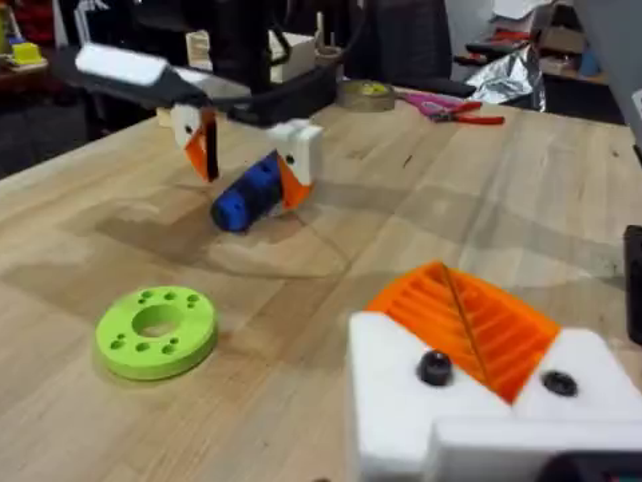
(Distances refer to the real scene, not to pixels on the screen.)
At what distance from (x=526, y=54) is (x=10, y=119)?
9.622 ft

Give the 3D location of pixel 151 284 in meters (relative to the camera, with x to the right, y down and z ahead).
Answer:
(-0.154, 0.040, 0.445)

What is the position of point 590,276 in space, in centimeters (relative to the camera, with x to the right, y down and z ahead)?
(26.6, 3.5, 47.7)

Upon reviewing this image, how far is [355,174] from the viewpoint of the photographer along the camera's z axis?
649mm

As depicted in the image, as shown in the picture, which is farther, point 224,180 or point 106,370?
point 224,180

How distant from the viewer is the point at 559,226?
553 mm

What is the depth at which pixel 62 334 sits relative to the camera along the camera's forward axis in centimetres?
38.9

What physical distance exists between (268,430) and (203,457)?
0.043 metres

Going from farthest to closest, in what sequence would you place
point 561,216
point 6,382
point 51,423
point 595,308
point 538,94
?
point 538,94 > point 561,216 > point 595,308 > point 6,382 > point 51,423

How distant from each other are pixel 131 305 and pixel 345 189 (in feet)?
1.014

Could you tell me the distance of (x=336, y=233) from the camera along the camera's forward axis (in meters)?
0.526

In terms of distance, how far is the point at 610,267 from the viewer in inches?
19.33

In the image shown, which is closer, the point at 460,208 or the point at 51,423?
the point at 51,423

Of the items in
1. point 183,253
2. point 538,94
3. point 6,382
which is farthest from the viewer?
point 538,94

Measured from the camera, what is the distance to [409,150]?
72.0cm

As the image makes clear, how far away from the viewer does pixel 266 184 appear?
1.791ft

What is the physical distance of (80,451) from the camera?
1.000 ft

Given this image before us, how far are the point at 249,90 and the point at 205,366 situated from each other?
25.2 centimetres

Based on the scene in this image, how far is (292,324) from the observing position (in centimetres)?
40.6

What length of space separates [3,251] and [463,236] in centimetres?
46.9

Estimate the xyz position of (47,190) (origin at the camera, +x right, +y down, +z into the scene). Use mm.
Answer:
(-325, -60, 584)

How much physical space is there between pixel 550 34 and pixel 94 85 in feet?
6.522
